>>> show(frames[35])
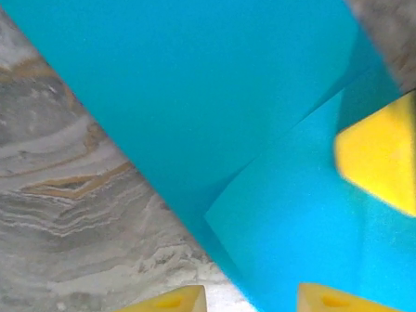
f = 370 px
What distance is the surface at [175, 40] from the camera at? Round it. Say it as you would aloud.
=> twelve centimetres
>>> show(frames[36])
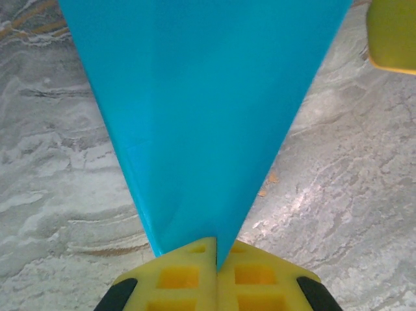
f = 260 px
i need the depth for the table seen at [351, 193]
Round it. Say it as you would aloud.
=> eleven centimetres
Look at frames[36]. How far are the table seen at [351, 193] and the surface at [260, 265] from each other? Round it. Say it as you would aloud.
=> six centimetres
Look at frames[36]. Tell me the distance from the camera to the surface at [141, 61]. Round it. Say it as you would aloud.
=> nine centimetres
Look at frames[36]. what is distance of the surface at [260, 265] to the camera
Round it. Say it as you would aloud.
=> seven centimetres
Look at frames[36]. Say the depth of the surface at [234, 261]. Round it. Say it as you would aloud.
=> seven centimetres
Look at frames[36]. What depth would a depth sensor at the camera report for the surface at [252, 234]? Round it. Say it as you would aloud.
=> ten centimetres
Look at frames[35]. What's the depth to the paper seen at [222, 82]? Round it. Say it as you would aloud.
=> thirteen centimetres
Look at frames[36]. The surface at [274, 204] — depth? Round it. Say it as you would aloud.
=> ten centimetres
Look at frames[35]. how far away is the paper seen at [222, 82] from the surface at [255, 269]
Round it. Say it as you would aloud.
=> seven centimetres
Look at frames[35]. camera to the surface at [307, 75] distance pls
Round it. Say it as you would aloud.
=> thirteen centimetres
